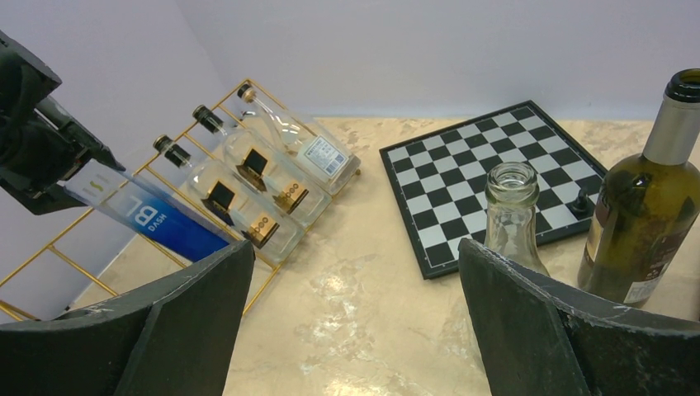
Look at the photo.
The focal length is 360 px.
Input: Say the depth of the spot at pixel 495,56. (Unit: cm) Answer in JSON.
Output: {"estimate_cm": 67}
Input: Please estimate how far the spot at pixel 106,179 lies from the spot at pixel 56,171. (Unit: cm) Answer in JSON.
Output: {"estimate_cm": 7}
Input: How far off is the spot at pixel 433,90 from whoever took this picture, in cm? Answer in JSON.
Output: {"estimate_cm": 77}
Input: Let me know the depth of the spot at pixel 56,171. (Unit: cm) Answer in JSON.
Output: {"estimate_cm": 39}
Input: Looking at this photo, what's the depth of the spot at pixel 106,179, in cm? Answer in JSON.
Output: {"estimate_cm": 46}
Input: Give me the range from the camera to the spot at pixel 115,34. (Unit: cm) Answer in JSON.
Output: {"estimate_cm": 78}
